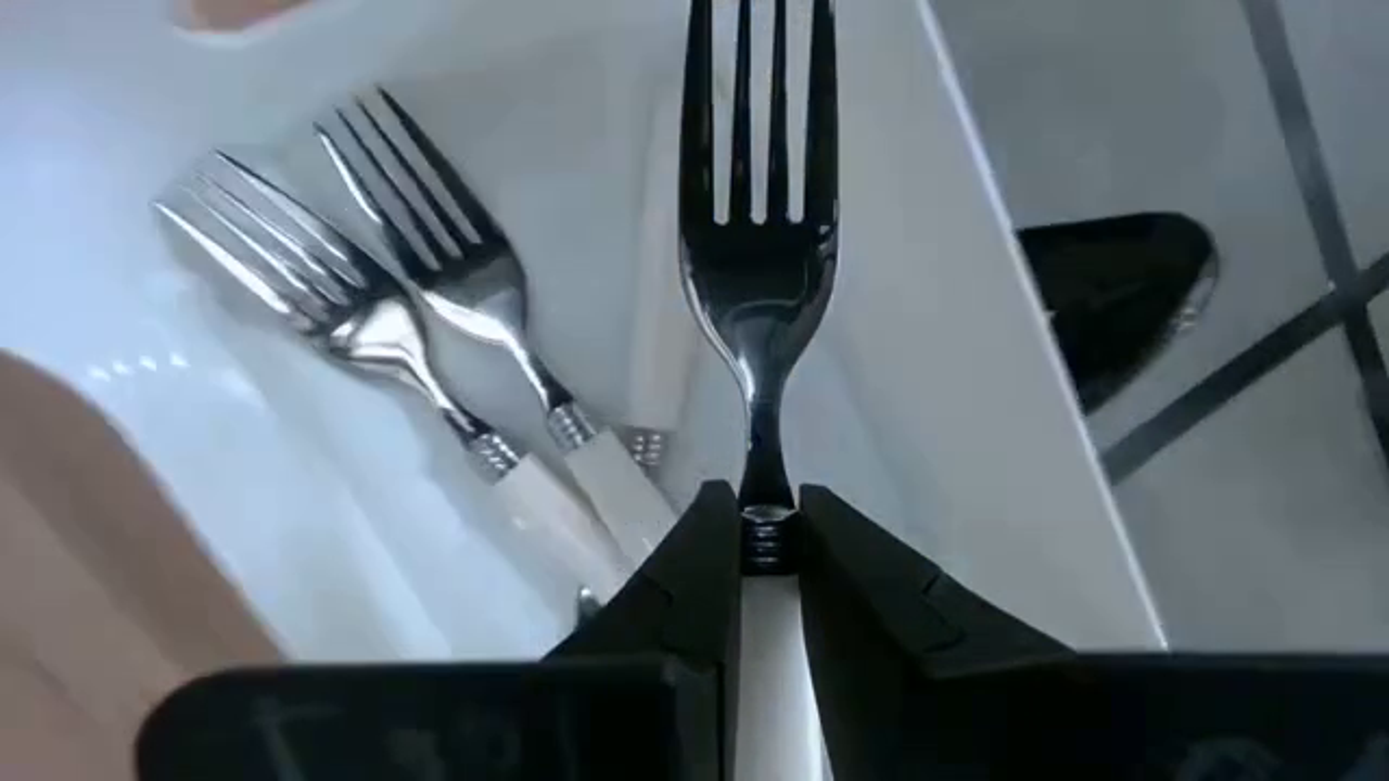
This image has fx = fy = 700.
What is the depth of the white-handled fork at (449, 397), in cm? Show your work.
Real span ≈ 12.7 cm
Endpoints: (196, 174), (613, 541)
Apparent span = √((613 − 196)² + (541 − 174)²) = 555 px
Depth = focal length × real span ÷ apparent span = 700 × 12.7 ÷ 555 = 16.0 cm
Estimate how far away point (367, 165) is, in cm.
15.9
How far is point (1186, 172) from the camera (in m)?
1.254
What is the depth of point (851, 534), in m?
0.085
